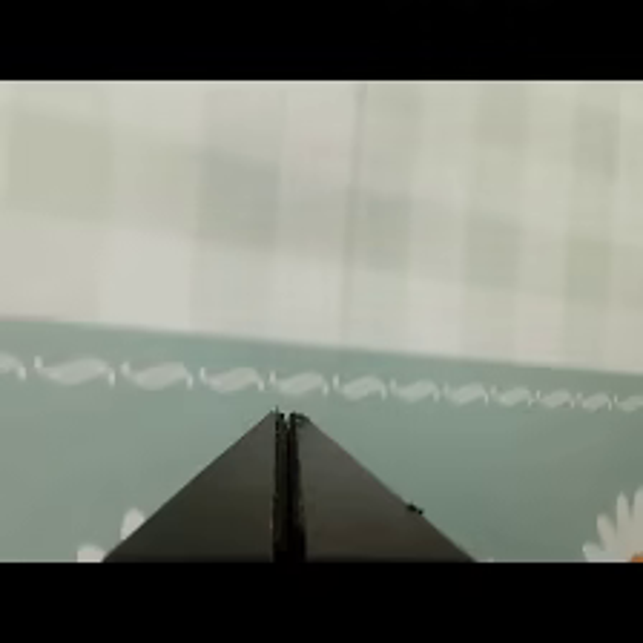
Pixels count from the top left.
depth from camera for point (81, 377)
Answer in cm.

28.2 centimeters.

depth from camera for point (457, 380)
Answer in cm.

37.7 centimeters.

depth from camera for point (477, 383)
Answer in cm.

38.4 centimeters.

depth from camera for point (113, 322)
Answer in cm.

28.8 centimeters.

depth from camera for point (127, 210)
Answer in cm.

29.0 centimeters.

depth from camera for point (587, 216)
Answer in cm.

42.5 centimeters.

